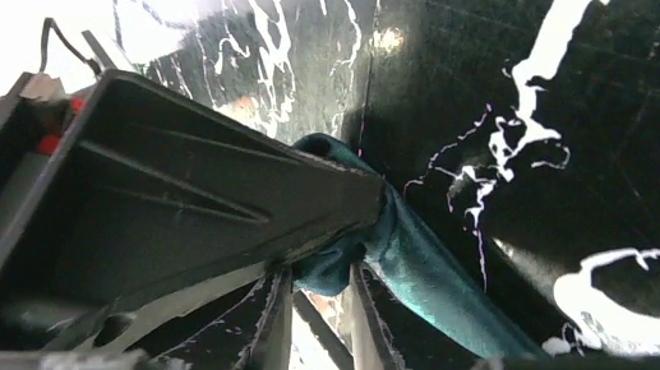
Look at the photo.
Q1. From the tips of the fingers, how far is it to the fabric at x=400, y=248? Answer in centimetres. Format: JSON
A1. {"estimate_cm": 2.4}

